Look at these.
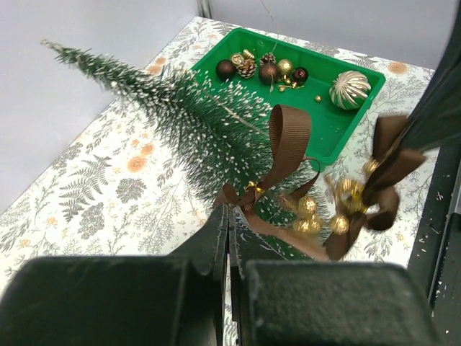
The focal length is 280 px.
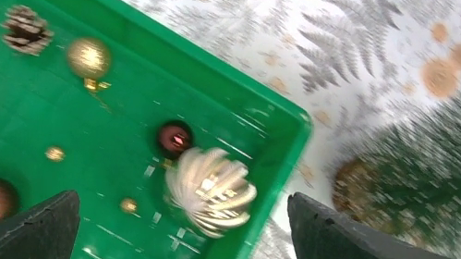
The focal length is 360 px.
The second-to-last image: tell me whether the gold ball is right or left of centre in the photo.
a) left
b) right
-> b)
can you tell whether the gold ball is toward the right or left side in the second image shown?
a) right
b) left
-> b)
